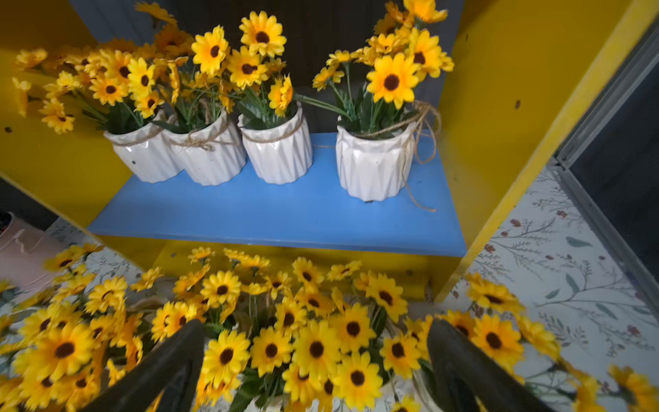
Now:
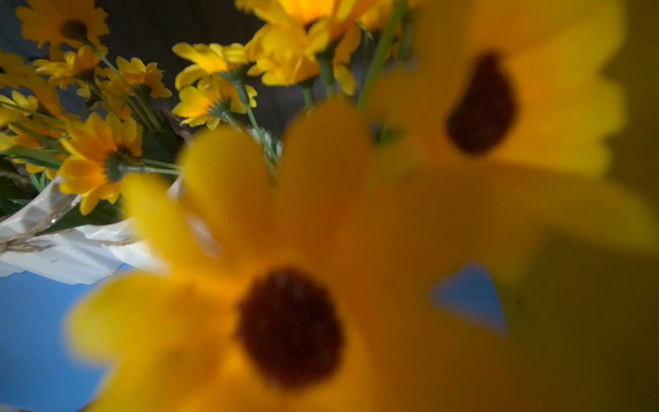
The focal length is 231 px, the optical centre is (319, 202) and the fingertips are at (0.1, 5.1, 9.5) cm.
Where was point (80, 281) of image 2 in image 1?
[212, 182]
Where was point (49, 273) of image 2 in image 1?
[202, 171]
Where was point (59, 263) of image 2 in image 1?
[212, 162]
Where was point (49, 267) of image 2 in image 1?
[206, 165]
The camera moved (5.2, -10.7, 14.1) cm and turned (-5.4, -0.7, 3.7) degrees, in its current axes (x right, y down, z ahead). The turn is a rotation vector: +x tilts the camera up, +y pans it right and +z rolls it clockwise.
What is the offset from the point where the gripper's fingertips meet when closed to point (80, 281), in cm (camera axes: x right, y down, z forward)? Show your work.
In image 1: (212, 182)
Lens distortion: small
Without the rotation = (212, 182) rotated by (5.4, 0.7, -3.7) degrees = (212, 167)
Disparity in x = 212 − 80 = 132 px
Pixels from centre = 212 − 319 = -107 px
Depth = (focal length × move right − pixels from centre × move ahead) / disparity = (231 × 5.2 − (-107) × 14.1) / 132 = (1201.2 − (-1508.7)) / 132 = 2709.9 / 132 = 20.5 cm
Right of the camera ≈ -21.2 cm
Down from the camera ≈ 6.6 cm
From the fingertips = (right, down, depth) − fingertips = (-21.2, 6.6, 20.5) − (0.1, 5.1, 9.5) = (-21.3, 1.5, 11.0) cm
Would the fingertips close on that exact spot? no
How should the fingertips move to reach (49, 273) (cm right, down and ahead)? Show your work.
In image 1: (202, 171)
Lens distortion: small
Without the rotation = (202, 171) rotated by (5.4, 0.7, -3.7) degrees = (201, 156)
Disparity in x = 201 − 49 = 152 px
Pixels from centre = 201 − 319 = -118 px
Depth = (focal length × move right − pixels from centre × move ahead) / disparity = (231 × 5.2 − (-118) × 14.1) / 152 = (1201.2 − (-1663.8)) / 152 = 2865 / 152 = 18.8 cm
Right of the camera ≈ -22.0 cm
Down from the camera ≈ 5.4 cm
From the fingertips = (right, down, depth) − fingertips = (-22.0, 5.4, 18.8) − (0.1, 5.1, 9.5) = (-22.1, 0.3, 9.3) cm
Would the fingertips close on that exact spot? no
